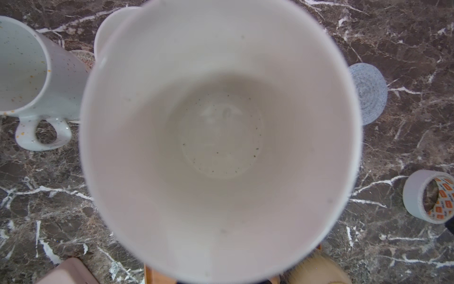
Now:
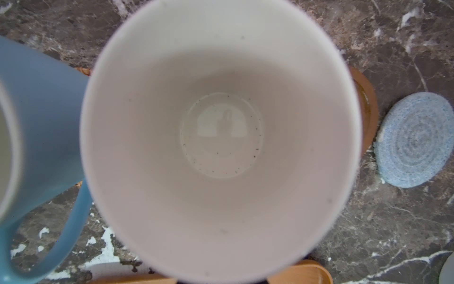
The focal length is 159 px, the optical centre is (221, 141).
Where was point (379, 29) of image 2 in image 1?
[325, 28]
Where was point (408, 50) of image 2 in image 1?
[345, 39]
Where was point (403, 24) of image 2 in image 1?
[339, 25]
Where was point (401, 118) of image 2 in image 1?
hidden
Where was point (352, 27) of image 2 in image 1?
hidden
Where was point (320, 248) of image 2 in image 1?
hidden
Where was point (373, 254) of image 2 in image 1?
hidden
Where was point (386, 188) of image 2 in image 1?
hidden
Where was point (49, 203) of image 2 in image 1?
hidden
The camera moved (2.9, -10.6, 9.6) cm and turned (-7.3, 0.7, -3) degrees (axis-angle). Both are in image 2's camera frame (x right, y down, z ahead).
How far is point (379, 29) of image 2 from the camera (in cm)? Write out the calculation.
Match in image 1: (325, 28)
Lens distortion: small, but non-square pixels can throw off triangulation
Estimated depth ≈ 17.3 cm
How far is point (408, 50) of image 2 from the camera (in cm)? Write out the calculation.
Match in image 1: (345, 39)
Lens distortion: small, but non-square pixels can throw off triangulation
Estimated depth ≈ 18.0 cm
